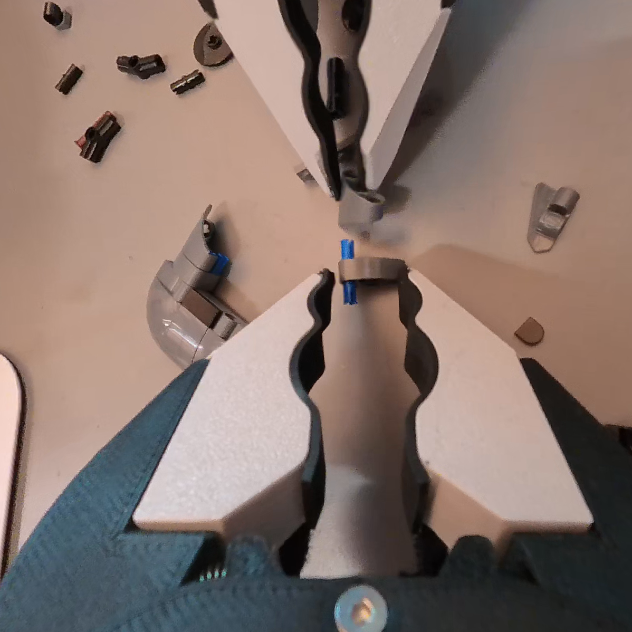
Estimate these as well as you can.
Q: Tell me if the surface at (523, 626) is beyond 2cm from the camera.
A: yes
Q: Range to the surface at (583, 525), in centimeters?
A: 5.8
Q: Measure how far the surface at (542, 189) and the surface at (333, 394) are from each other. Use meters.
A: 0.107
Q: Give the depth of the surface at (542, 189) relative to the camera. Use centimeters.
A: 14.2
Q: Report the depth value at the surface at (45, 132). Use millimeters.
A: 249
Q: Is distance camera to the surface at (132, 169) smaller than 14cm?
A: no
